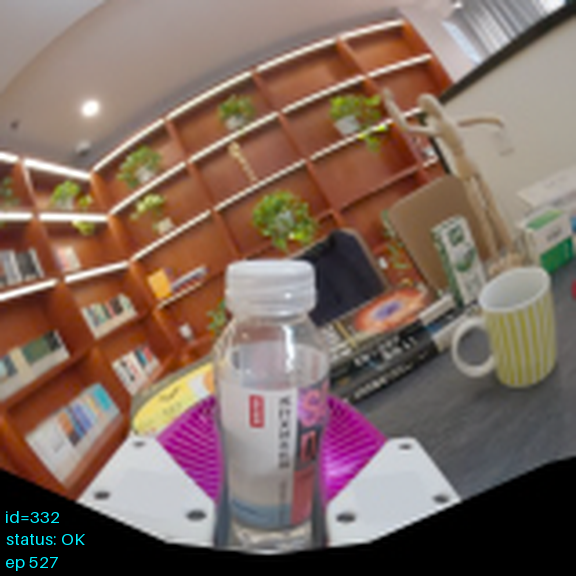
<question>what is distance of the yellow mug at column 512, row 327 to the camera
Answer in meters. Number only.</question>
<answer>0.23</answer>
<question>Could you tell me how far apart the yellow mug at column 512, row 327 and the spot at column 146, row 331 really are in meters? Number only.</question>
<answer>2.76</answer>
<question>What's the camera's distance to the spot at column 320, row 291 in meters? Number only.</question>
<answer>1.08</answer>
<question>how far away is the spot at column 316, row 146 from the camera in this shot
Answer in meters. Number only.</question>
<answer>2.31</answer>
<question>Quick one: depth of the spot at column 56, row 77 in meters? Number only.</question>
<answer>1.20</answer>
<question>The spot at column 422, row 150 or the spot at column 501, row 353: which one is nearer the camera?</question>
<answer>spot at column 501, row 353</answer>
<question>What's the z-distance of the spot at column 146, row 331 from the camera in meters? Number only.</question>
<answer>2.56</answer>
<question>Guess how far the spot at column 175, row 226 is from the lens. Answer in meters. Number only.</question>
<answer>2.44</answer>
